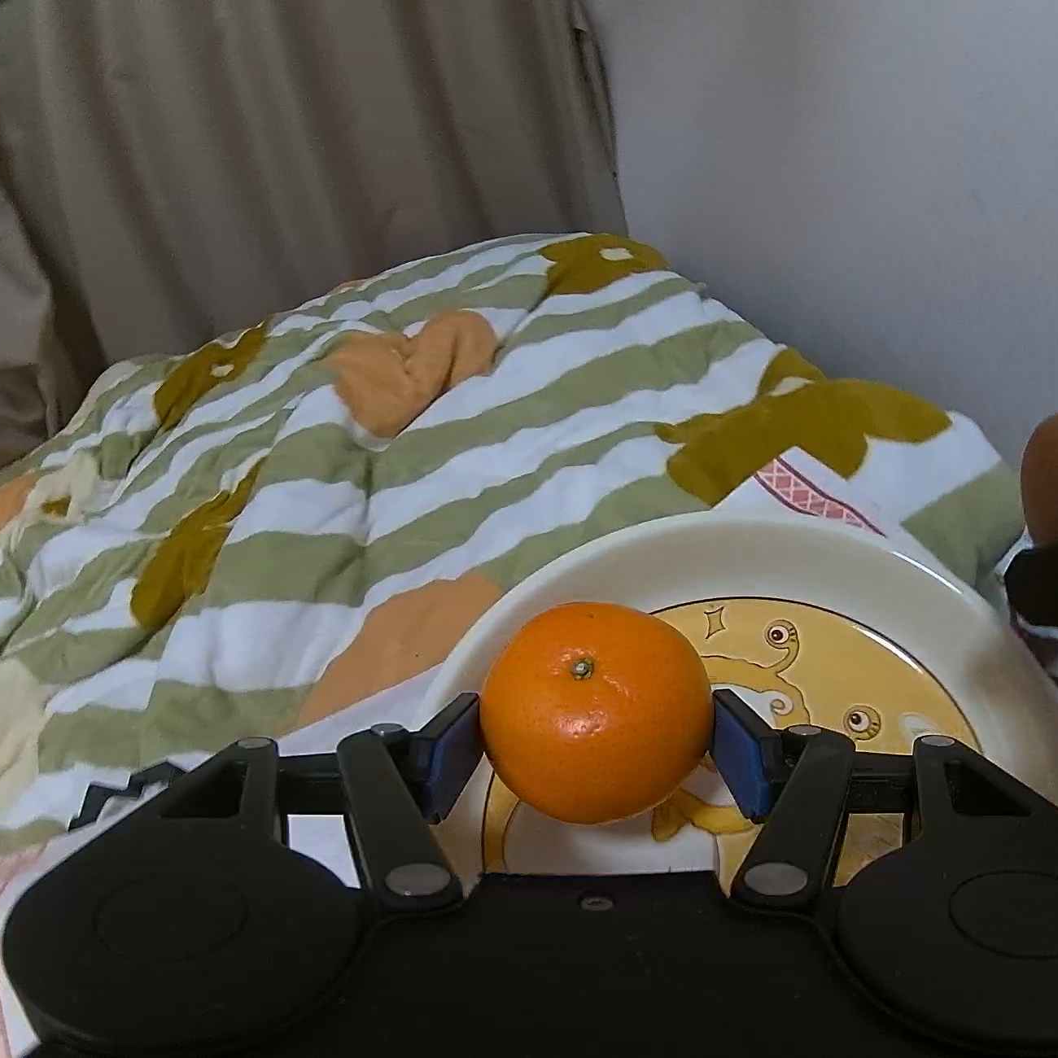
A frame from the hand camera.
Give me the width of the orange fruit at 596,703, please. 54 millimetres
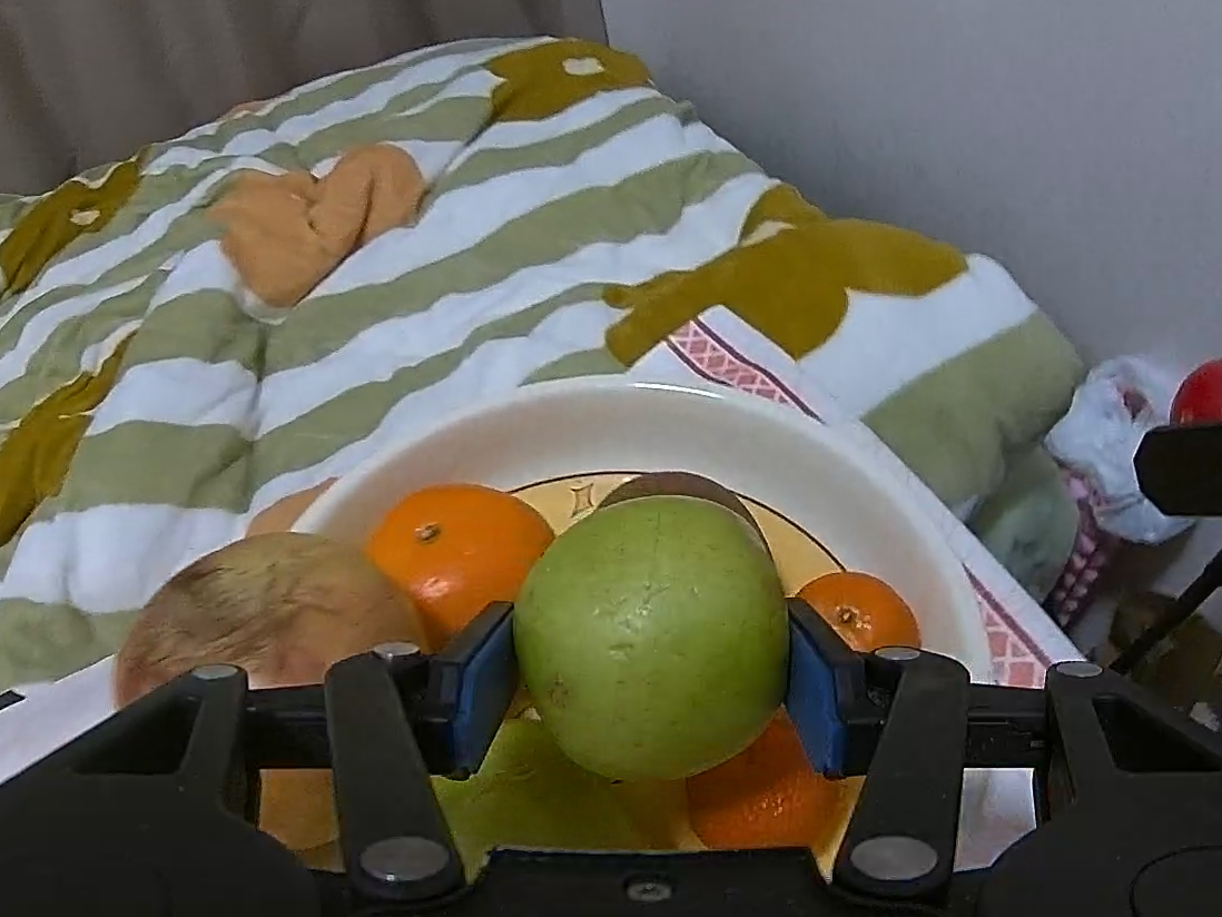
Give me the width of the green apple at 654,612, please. 44 millimetres
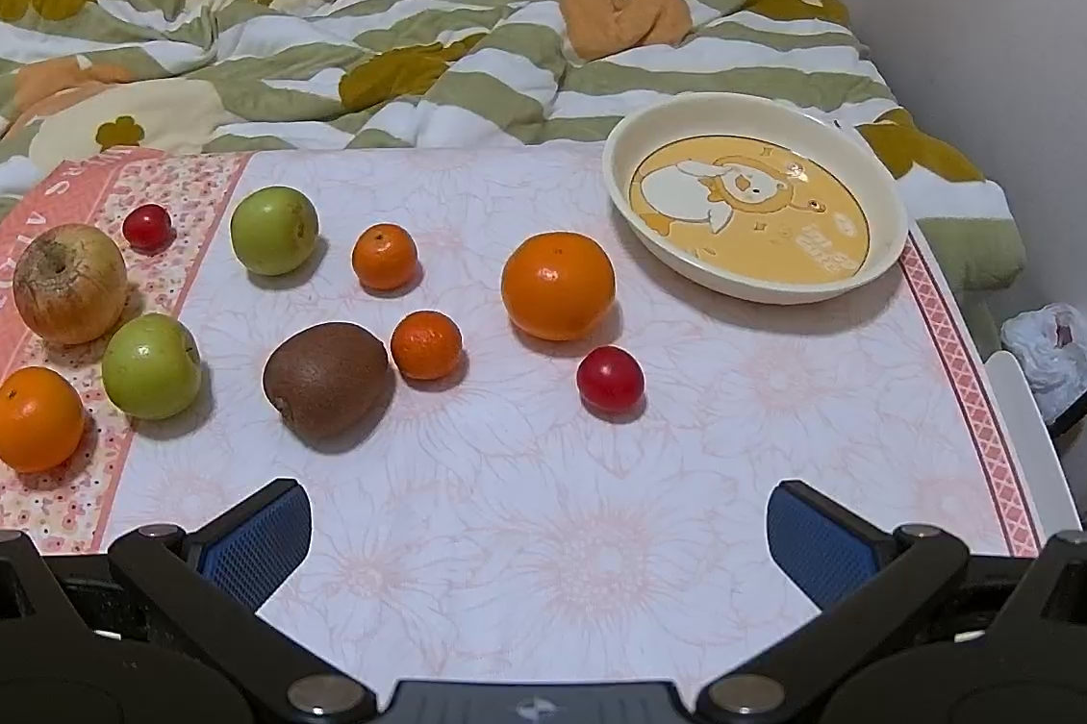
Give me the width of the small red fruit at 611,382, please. 34 millimetres
